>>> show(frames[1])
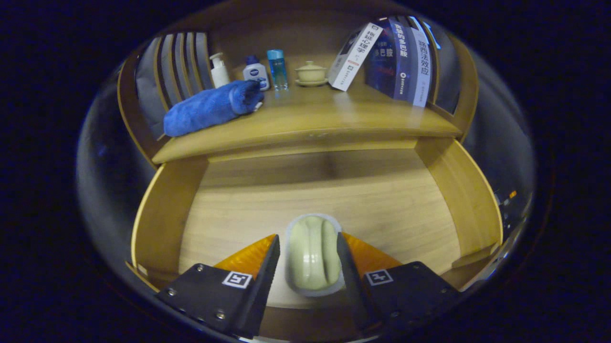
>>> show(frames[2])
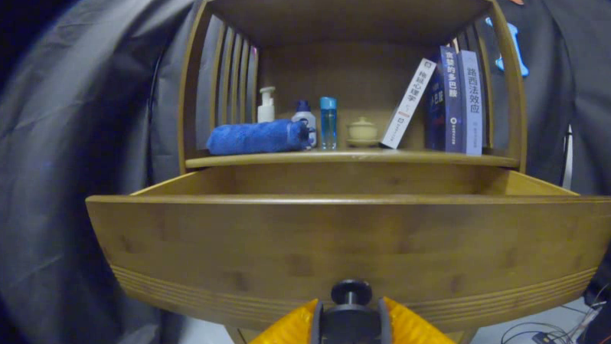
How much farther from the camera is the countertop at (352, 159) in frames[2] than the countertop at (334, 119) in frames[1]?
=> 0.143 metres
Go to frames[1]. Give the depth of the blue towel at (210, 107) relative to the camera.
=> 0.173 metres
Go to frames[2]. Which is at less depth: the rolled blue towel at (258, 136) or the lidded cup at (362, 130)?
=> the rolled blue towel
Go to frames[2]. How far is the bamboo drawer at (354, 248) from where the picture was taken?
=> 0.137 metres
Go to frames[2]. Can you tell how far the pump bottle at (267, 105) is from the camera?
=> 0.615 metres
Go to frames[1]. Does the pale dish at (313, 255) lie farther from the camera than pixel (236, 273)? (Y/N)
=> Y
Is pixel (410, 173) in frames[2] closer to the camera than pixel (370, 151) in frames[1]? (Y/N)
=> N
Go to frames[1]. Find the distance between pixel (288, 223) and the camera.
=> 0.208 metres
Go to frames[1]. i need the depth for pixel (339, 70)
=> 0.251 metres
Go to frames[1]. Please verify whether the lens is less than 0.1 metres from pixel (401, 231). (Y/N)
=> N
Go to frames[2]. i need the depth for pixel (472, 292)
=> 0.121 metres
